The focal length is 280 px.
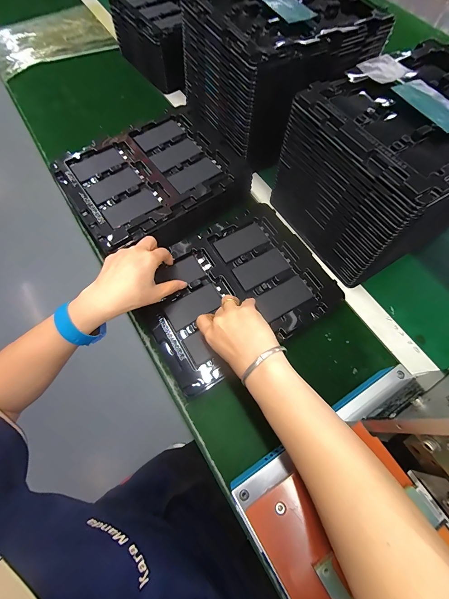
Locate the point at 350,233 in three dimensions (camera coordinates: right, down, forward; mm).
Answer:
(175, -92, 394)

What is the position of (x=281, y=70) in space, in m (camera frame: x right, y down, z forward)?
(0.082, -0.331, 0.407)

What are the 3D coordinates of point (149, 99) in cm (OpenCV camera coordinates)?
(-22.0, -58.6, 82.9)

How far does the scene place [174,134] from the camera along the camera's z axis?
510 millimetres

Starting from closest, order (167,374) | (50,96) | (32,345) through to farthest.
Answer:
(32,345)
(167,374)
(50,96)

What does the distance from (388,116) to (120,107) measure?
722mm

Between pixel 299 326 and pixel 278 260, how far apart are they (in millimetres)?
111

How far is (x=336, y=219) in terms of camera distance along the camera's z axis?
406 mm

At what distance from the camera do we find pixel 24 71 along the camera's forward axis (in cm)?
67.1

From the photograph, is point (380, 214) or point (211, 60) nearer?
point (380, 214)

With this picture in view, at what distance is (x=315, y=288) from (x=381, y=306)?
11.2cm

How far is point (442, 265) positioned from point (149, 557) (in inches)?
22.84

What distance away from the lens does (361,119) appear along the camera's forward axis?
35.1cm

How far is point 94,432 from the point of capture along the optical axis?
598 millimetres

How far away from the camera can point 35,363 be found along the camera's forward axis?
338 millimetres

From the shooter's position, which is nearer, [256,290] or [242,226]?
[256,290]

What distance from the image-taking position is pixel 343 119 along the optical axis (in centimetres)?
33.6

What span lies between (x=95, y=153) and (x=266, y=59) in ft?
1.019

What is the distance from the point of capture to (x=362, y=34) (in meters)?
0.435

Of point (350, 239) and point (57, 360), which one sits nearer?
point (57, 360)

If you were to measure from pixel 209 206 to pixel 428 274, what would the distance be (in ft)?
1.285

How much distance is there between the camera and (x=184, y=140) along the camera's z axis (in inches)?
19.96

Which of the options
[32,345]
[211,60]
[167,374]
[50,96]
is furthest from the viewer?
[50,96]
